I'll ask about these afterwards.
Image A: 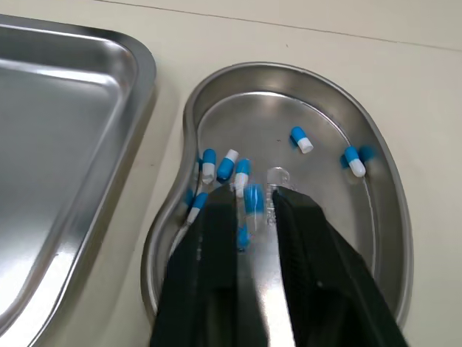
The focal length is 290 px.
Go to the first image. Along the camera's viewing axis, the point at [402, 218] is 5.4 inches out.
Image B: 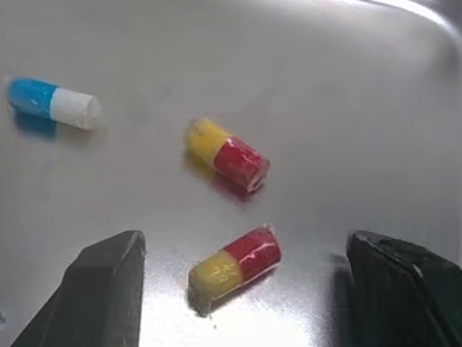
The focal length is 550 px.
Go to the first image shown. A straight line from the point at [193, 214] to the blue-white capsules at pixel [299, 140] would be 3.2 inches long.
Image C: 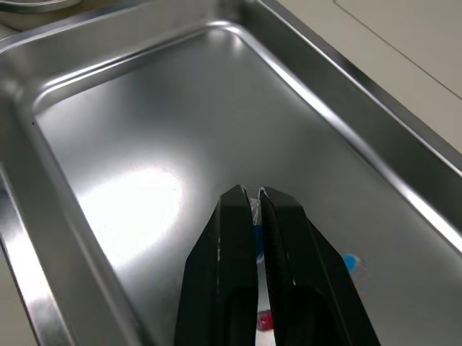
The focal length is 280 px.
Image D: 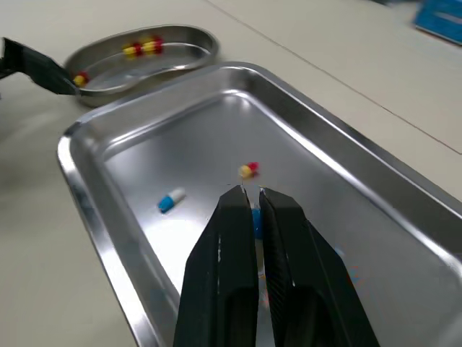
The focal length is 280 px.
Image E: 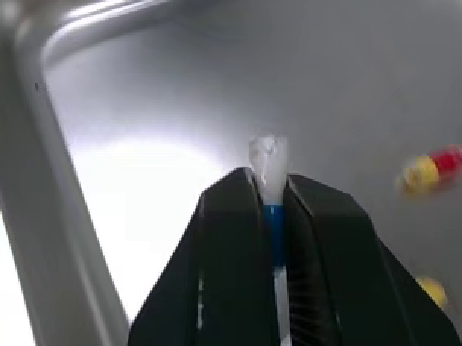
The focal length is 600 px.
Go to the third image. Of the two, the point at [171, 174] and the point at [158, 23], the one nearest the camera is the point at [171, 174].
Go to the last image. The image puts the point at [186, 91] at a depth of 7.6 inches.
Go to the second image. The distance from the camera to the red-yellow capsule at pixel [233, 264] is 3.9 inches.
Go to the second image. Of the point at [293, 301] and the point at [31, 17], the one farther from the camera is the point at [31, 17].
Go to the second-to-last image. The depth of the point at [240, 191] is 3.6 inches.
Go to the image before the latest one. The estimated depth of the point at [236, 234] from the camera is 2.7 inches.
